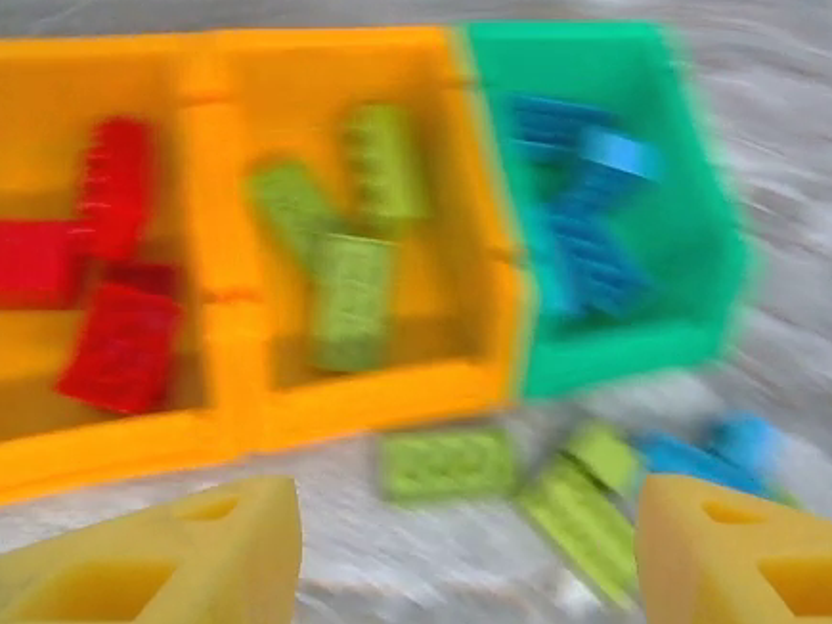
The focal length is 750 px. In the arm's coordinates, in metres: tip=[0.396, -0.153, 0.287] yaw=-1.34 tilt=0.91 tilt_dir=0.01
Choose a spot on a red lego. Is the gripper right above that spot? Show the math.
Red lego: pixel (23, 263)
Spot straight below the gripper: (303, 561)
Gap right in the picture ≈ -0.130 m
Gap up in the picture ≈ 0.113 m
Picture right, in the arm's axes = (cos(yaw), sin(yaw)) = (cos(-1.34), sin(-1.34)) = (0.229, -0.973)
Picture up, in the arm's axes = (-sin(yaw), cos(yaw)) = (0.973, 0.229)
Move = gap right * picture right + gap up * picture up = -0.130 * (0.229, -0.973) + 0.113 * (0.973, 0.229) = (0.080, 0.152) m
Target = tip + move = (0.396, -0.153) + (0.080, 0.152) = (0.476, -0.001) m
Length of the move = sqrt(0.080^2 + 0.152^2) = 0.172 m
Lined up (within 0.02 m)? 0.172 >= 0.02, so no
